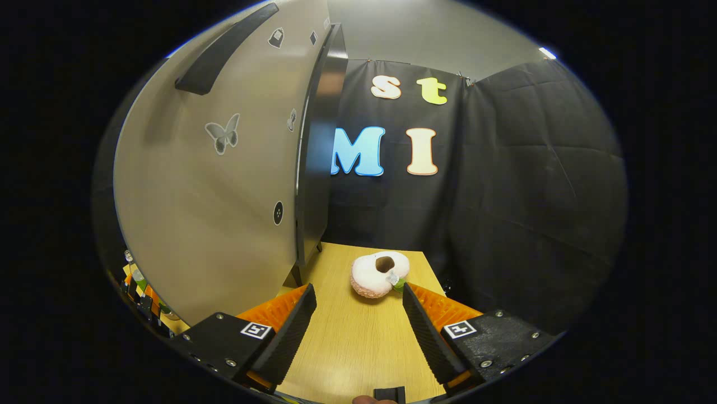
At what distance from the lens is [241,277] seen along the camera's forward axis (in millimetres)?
175

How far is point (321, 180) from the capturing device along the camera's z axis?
541 mm

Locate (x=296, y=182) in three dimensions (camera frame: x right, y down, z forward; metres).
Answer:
(-0.134, -0.060, 0.365)

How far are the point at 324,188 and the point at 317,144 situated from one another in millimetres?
211

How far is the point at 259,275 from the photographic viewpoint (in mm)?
225

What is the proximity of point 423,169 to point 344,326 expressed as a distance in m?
0.848

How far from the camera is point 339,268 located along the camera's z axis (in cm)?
58.4

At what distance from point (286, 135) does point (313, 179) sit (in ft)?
0.589

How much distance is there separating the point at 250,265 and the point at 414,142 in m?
0.944

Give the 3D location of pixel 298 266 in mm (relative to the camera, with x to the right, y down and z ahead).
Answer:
(-161, 181, 429)

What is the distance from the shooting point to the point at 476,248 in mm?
653

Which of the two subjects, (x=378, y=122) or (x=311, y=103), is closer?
(x=311, y=103)

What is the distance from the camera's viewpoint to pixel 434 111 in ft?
2.837

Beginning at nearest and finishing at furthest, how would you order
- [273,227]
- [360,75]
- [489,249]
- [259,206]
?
[259,206] < [273,227] < [489,249] < [360,75]

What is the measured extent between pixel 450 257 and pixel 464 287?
8.55 inches

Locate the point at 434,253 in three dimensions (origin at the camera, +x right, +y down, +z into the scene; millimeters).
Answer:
(413, 290, 886)

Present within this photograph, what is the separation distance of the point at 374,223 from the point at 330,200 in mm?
265

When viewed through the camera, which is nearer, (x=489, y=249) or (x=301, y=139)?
(x=301, y=139)

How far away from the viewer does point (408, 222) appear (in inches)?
35.12

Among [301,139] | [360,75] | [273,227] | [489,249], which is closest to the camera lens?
[273,227]

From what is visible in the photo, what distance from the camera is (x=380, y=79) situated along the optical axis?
34.30 inches

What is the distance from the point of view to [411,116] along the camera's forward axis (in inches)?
34.50

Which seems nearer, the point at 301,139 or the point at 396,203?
the point at 301,139
